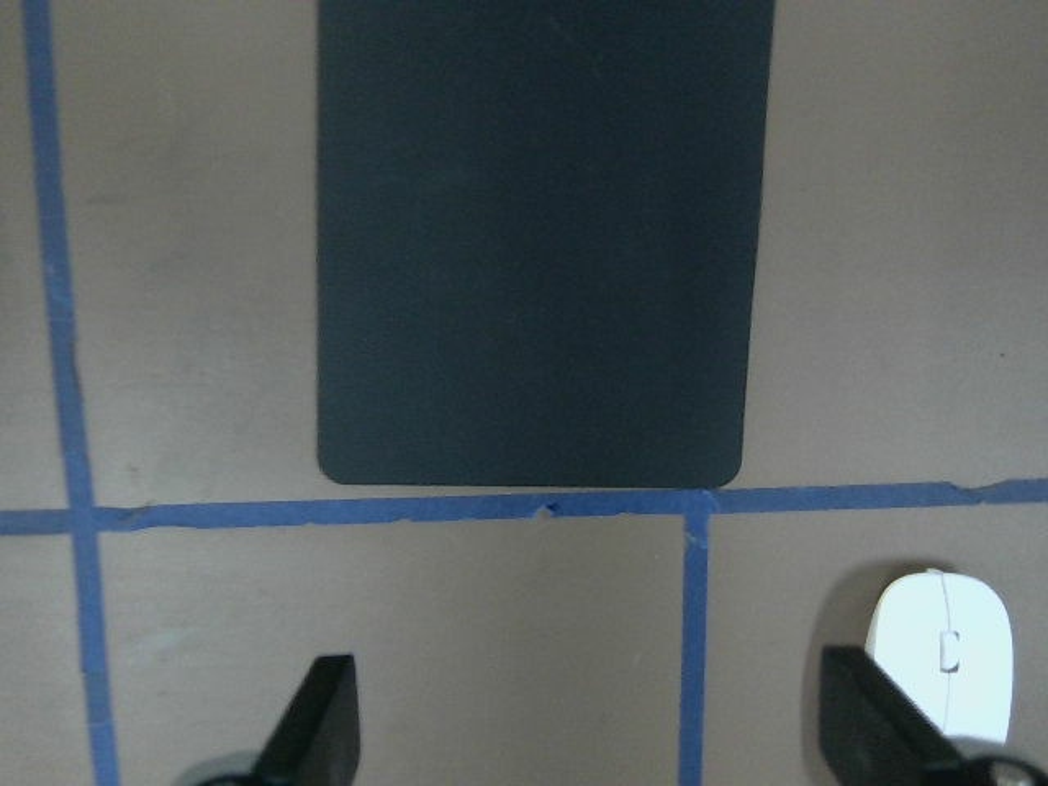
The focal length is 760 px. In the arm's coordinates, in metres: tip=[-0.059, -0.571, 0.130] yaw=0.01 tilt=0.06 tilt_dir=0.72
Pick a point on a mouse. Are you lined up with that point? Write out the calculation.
Mouse: pixel (940, 629)
Where the gripper would land: (542, 515)
Offset right in the picture ≈ 0.151 m
Offset up in the picture ≈ -0.045 m
Picture right, in the arm's axes = (cos(yaw), sin(yaw)) = (cos(0.01), sin(0.01)) = (1.000, 0.010)
Picture up, in the arm's axes = (-sin(yaw), cos(yaw)) = (-0.010, 1.000)
Move = offset right · picture right + offset up · picture up = 0.151 · (1.000, 0.010) + (-0.045) · (-0.010, 1.000) = (0.151, -0.043) m
Goal = tip + move = (-0.059, -0.571) + (0.151, -0.043) = (0.092, -0.614) m
Distance to move = √(0.151² + (-0.043)²) = 0.157 m
Lined up (within 0.02 m)? 0.157 ≥ 0.02, so no
